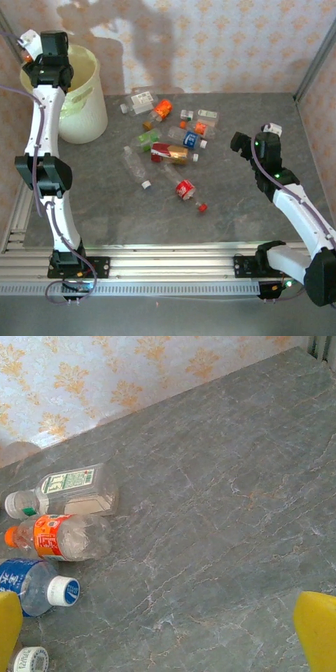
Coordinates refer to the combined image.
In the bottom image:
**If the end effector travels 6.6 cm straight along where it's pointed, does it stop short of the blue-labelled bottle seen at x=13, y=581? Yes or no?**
Yes.

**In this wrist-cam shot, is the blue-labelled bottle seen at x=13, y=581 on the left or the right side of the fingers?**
Left.

